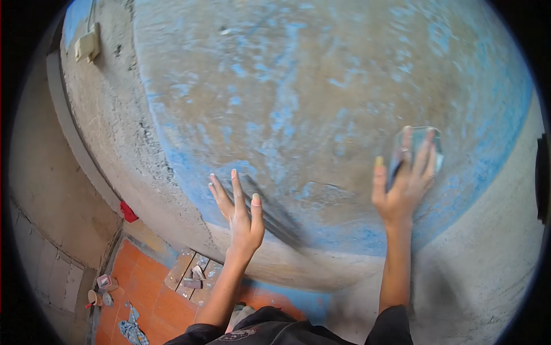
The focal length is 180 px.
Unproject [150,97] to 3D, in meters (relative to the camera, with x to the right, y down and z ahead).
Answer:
(-0.249, -0.156, 0.244)

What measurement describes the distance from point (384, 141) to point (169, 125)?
380 mm

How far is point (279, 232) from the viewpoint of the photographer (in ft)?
1.638

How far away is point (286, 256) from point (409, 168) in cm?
56.1

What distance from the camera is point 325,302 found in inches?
43.81

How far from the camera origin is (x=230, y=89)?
8.65 inches

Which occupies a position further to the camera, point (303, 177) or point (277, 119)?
point (303, 177)

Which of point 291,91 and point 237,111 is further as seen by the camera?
point 237,111

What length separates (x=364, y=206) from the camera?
0.343 metres

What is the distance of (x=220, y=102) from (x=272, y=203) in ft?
0.806

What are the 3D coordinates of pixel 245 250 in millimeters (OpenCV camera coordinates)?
(-67, 139, 320)

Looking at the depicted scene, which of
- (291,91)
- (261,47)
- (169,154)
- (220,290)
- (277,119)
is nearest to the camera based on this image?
(261,47)

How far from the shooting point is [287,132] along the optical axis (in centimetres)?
25.8

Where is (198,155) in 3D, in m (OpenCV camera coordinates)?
(-0.170, -0.049, 0.340)

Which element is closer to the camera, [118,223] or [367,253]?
[367,253]

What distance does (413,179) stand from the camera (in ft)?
0.706

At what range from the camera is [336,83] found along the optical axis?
0.186m

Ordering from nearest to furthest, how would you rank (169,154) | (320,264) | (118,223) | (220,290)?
(220,290) < (169,154) < (320,264) < (118,223)

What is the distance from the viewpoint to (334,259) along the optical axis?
580 millimetres

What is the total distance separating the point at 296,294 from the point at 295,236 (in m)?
0.996

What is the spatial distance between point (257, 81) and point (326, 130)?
0.118 meters

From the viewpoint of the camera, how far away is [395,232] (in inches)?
10.12

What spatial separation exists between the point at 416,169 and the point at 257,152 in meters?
0.261
